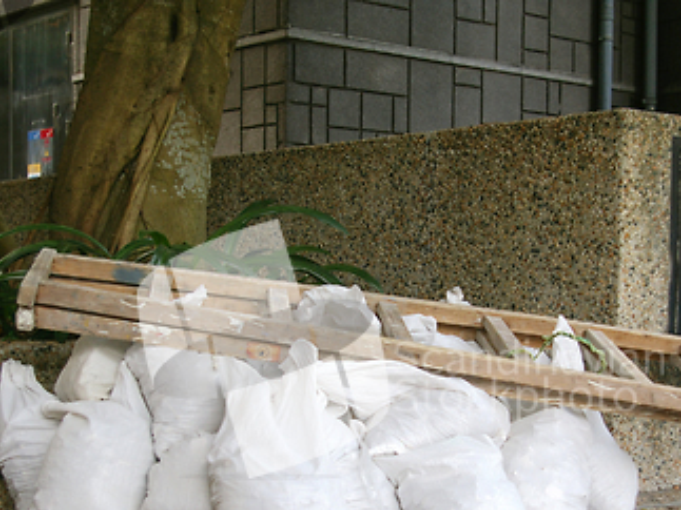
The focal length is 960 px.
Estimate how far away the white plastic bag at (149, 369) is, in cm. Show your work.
Opposite edges: (177, 349), (145, 397)
Physical span ≈ 19.0 cm
Span in the image = √((177 − 145)² + (397 − 349)²) = 58 px
Depth = focal length × physical span / span in the image = 960 × 19.0 / 58 = 314.5 cm
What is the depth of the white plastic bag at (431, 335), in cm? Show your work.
Opposite edges: (402, 317), (481, 351)
Physical span ≈ 32.2 cm
Span in the image = √((481 − 402)² + (351 − 317)²) = 86 px
Depth = focal length × physical span / span in the image = 960 × 32.2 / 86 = 359.4 cm
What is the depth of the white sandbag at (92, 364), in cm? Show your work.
Opposite edges: (101, 337), (75, 400)
Physical span ≈ 23.0 cm
Span in the image = √((101 − 75)² + (400 − 337)²) = 68 px
Depth = focal length × physical span / span in the image = 960 × 23.0 / 68 = 324.7 cm
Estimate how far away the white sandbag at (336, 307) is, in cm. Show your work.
Opposite edges: (292, 312), (380, 325)
Physical span ≈ 31.0 cm
Span in the image = √((380 − 292)² + (325 − 312)²) = 89 px
Depth = focal length × physical span / span in the image = 960 × 31.0 / 89 = 334.4 cm
